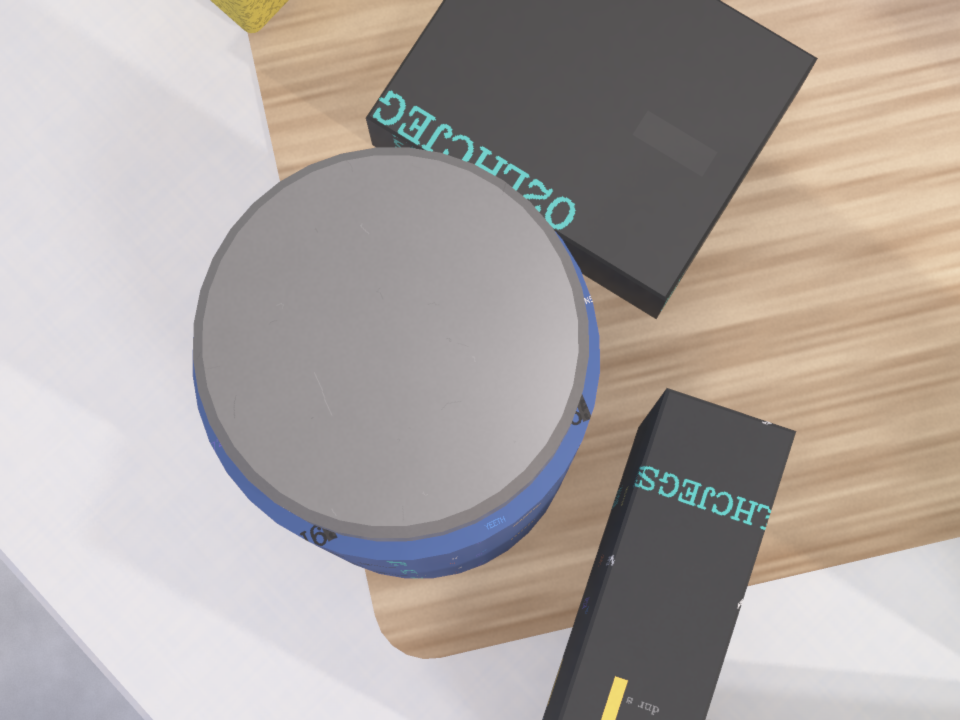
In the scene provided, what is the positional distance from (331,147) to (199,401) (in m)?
0.147

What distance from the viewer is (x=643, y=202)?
0.436 m

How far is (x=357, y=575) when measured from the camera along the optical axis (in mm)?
450

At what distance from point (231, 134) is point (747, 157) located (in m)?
0.135

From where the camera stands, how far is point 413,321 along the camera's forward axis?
0.316 metres

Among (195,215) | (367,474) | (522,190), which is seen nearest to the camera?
(367,474)

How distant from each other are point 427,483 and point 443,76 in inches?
6.23

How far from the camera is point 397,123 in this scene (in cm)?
43.9

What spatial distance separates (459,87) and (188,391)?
4.11 inches

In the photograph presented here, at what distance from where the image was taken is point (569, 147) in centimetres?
43.8

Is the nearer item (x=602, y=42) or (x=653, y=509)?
(x=653, y=509)

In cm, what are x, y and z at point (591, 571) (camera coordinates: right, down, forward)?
(2.8, 5.3, 44.4)

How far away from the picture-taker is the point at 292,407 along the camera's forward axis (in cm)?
31.4

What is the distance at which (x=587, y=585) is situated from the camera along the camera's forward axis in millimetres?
440

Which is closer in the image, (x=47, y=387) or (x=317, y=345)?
(x=317, y=345)

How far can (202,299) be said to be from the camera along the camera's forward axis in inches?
12.53

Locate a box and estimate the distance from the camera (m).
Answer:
(601, 119), 0.439 m

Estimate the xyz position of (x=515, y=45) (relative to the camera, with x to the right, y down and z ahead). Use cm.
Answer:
(0.9, -7.8, 44.2)
